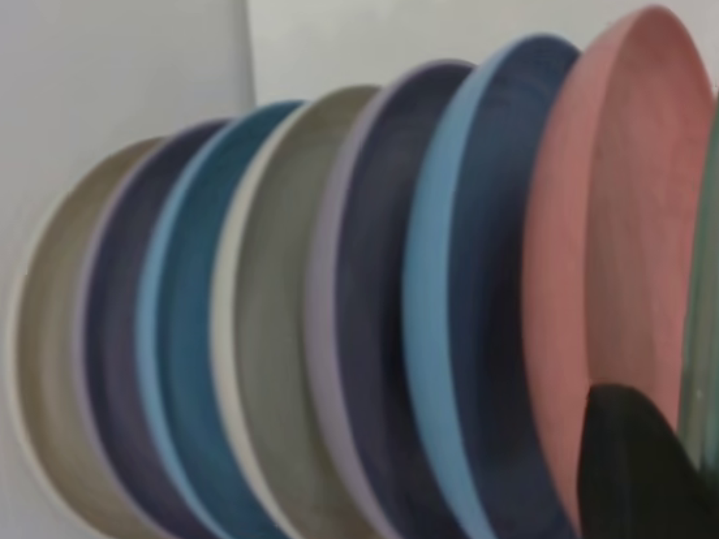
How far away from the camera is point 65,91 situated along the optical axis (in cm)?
45.5

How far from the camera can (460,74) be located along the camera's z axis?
30.0cm

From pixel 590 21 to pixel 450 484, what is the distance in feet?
0.870

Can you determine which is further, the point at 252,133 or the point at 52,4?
the point at 52,4

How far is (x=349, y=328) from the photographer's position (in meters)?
0.251

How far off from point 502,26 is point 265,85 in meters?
0.158

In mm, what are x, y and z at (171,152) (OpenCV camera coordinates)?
(-79, -49, 336)

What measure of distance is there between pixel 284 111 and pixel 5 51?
0.202 metres

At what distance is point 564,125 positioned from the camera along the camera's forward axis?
212 mm

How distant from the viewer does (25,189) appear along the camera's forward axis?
17.02 inches

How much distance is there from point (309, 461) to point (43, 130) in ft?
0.870

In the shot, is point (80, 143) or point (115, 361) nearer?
point (115, 361)

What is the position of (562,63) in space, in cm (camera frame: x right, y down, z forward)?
(7.4, -7.5, 29.0)

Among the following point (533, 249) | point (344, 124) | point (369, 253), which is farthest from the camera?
point (344, 124)

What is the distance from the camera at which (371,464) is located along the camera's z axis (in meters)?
0.251

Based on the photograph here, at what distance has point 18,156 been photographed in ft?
1.415

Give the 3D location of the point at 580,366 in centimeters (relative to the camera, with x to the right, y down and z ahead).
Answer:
(5.3, 2.4, 19.4)

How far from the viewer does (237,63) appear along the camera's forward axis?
1.704 feet

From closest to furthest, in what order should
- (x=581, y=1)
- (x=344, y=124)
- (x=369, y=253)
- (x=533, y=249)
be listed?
1. (x=533, y=249)
2. (x=369, y=253)
3. (x=344, y=124)
4. (x=581, y=1)

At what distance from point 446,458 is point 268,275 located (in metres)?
0.093

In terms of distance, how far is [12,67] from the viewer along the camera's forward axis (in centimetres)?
43.3

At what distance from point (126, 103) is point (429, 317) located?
32.6cm
